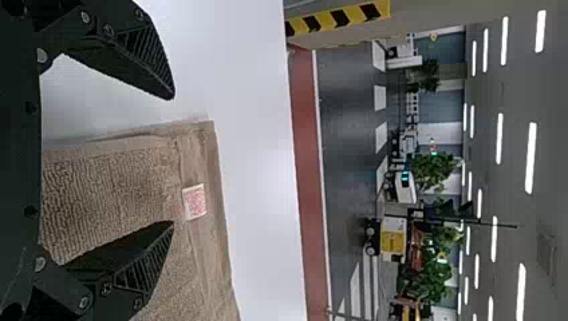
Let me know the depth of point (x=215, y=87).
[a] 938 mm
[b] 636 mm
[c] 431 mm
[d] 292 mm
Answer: d
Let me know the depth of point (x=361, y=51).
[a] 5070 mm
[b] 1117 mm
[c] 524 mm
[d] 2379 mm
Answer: a
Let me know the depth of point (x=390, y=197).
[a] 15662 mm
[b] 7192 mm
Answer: b
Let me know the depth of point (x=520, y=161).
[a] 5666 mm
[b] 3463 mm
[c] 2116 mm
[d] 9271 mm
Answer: a
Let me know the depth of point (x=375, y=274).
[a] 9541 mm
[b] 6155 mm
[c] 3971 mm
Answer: b
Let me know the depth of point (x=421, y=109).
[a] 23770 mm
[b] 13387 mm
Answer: b
